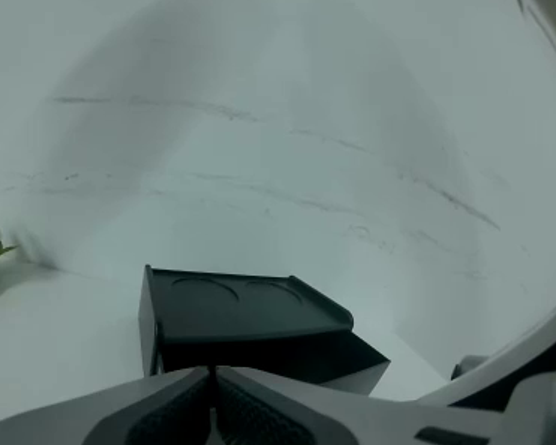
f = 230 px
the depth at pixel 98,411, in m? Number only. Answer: 0.040
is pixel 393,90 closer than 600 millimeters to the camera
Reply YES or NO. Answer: YES.
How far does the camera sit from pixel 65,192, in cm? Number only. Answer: 25.6
